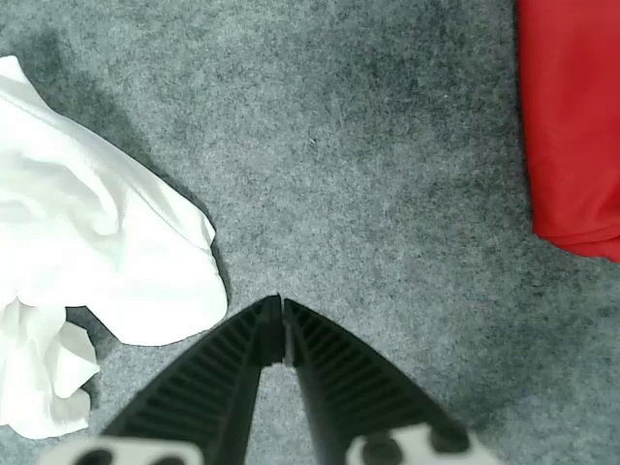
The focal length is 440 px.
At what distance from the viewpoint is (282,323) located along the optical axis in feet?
0.404

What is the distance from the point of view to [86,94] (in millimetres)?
217

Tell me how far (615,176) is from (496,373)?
11.9 centimetres

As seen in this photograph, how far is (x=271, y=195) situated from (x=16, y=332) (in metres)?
0.133

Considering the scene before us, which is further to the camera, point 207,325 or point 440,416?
point 207,325

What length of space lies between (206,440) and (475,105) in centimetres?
19.1

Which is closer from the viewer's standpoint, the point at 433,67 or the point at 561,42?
the point at 561,42

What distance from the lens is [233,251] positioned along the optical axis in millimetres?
232

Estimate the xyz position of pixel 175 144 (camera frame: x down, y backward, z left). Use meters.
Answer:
(-0.044, -0.219, 0.066)

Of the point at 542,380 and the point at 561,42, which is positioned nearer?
the point at 561,42

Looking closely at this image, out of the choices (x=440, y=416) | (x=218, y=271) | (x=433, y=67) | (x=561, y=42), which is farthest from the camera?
(x=218, y=271)

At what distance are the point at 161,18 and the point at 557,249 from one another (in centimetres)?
22.6

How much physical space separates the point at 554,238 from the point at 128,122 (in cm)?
20.9

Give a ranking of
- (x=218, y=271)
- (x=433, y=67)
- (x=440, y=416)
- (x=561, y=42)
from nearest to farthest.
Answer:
(x=440, y=416) → (x=561, y=42) → (x=433, y=67) → (x=218, y=271)

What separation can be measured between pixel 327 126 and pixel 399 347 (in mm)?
125

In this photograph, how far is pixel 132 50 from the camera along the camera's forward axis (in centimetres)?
21.1

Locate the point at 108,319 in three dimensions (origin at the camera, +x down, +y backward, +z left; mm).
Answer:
(45, -232, 105)

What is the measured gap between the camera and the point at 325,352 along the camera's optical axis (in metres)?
0.105

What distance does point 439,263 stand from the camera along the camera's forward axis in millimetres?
229

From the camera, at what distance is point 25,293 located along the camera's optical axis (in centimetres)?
18.9

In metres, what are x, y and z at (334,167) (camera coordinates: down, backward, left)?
(-0.033, -0.220, -0.013)

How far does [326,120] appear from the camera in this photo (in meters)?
0.215

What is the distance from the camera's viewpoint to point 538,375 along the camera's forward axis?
0.241 meters
